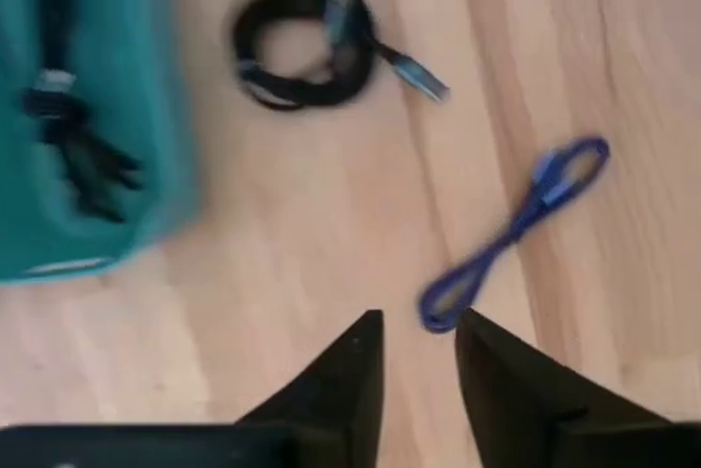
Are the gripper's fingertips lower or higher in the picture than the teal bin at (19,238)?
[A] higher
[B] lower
[B] lower
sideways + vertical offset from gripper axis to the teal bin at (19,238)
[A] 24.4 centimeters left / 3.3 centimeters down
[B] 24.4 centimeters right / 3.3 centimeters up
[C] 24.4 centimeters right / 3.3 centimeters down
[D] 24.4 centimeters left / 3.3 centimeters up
[A] 24.4 centimeters left / 3.3 centimeters down
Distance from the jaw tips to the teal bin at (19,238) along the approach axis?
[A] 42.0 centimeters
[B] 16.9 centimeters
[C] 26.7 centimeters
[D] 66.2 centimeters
[B] 16.9 centimeters
